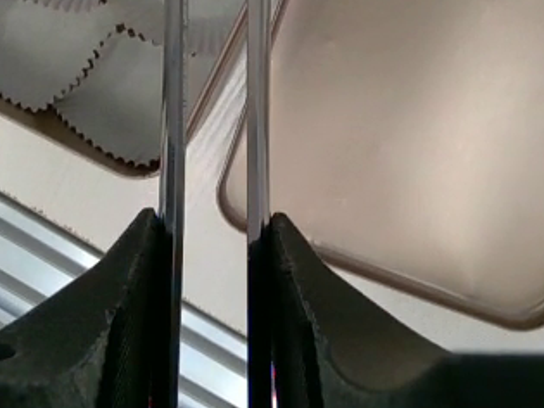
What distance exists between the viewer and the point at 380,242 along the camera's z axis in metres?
0.36

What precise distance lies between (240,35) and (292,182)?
8.0cm

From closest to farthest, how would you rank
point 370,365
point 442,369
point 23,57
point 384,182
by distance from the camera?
point 442,369 < point 370,365 < point 23,57 < point 384,182

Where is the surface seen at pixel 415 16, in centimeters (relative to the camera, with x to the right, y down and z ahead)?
(6.7, -8.8, 31.4)

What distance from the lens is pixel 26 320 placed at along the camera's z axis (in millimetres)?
89

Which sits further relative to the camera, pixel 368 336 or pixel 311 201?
pixel 311 201

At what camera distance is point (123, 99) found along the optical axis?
12.76 inches

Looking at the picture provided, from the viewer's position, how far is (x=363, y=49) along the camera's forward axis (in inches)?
12.69

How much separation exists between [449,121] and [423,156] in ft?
0.07

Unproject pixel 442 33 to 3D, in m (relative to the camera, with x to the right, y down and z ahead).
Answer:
(0.080, -0.080, 0.316)

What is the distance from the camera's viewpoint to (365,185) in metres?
0.35

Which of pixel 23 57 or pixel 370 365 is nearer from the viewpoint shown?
pixel 370 365

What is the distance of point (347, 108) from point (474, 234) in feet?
0.30

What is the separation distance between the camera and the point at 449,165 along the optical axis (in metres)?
0.34

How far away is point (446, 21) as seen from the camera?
1.030 ft

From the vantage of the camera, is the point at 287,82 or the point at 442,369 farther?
the point at 287,82

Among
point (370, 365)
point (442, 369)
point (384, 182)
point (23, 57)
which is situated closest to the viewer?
point (442, 369)

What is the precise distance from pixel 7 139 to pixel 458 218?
24.1 cm

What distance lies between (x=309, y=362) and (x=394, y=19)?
0.27m

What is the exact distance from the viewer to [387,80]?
326 mm

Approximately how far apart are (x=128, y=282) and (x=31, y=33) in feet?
0.81

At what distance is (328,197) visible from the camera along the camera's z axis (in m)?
0.35

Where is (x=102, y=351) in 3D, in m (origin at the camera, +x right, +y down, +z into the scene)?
(-0.019, 0.017, 0.078)
